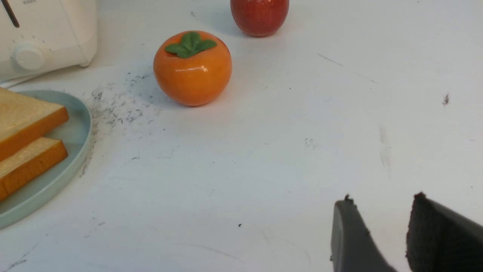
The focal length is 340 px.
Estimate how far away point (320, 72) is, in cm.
41.5
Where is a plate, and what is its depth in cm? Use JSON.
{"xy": [34, 195], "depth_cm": 27.4}
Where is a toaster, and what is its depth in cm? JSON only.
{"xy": [49, 27], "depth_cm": 40.2}
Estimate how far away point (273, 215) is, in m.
0.268
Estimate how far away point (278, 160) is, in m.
0.312
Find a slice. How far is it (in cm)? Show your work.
Pixel: (44, 153)
Edge pixels: (18, 151), (35, 177)
Span in the image = sqrt((35 - 18)**2 + (177 - 151)**2) = 31 px
Real span ~ 2.7 cm
Depth = focal length * real span / span in the image = 340 * 2.7 / 31 = 29.6 cm
